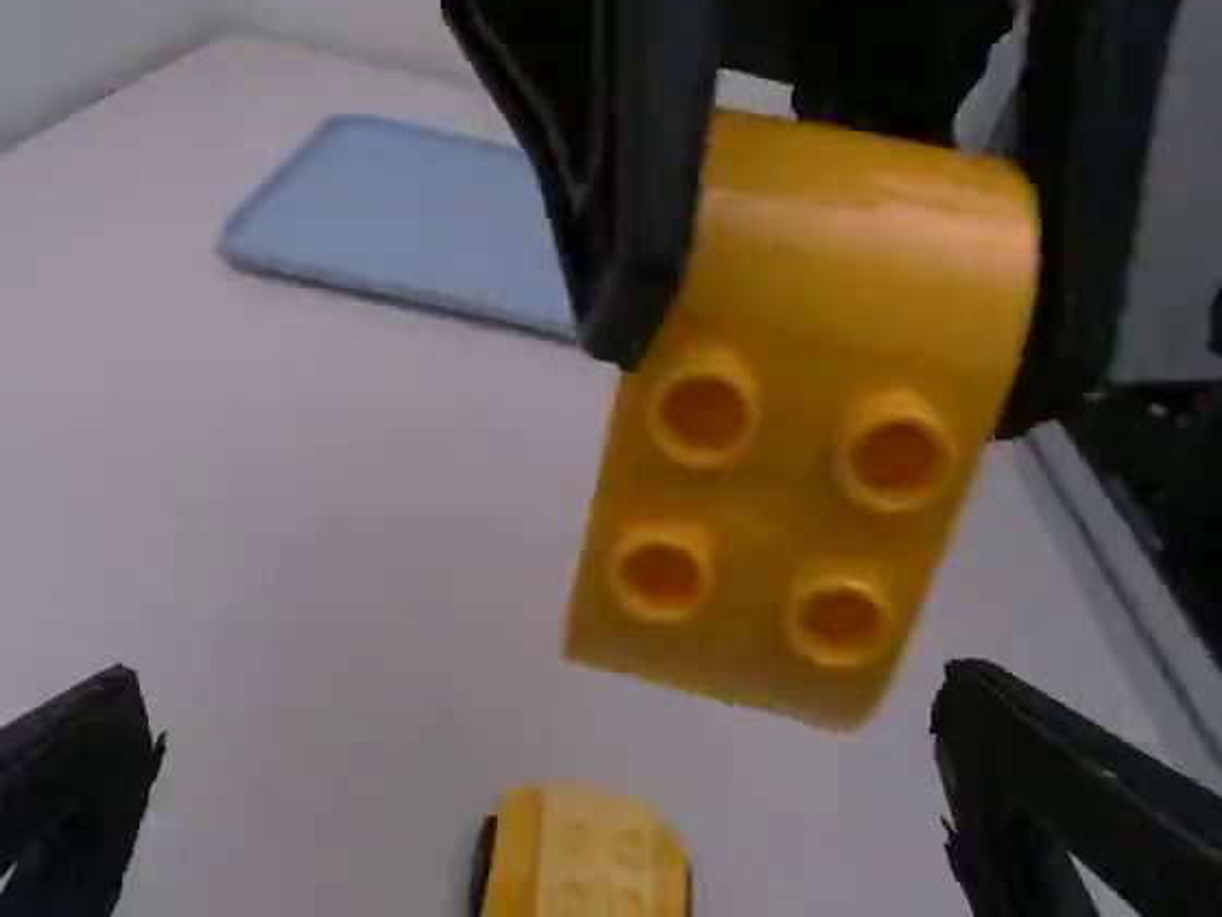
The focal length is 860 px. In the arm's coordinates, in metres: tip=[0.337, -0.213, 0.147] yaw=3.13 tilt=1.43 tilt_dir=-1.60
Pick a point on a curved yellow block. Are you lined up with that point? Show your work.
Curved yellow block: pixel (775, 501)
Going straight down, the gripper lands at: (546, 710)
Gap right in the picture ~ 0.014 m
Gap up in the picture ~ -0.005 m, ignoring height (the point only appears above the landing spot because of the viewpoint)
Picture right, in the arm's axes = (cos(yaw), sin(yaw)) = (cos(3.13), sin(3.13)) = (-1.000, 0.012)
Picture up, in the arm's axes = (-sin(yaw), cos(yaw)) = (-0.012, -1.000)
Move = gap right * picture right + gap up * picture up = 0.014 * (-1.000, 0.012) + (-0.005) * (-0.012, -1.000) = (-0.014, 0.005) m
Target = tip + move = (0.337, -0.213) + (-0.014, 0.005) = (0.323, -0.208) m
Length of the move = sqrt((-0.014)**2 + 0.005**2) = 0.015 m
Lined up (within 0.02 m)? 0.015 < 0.02, so yes
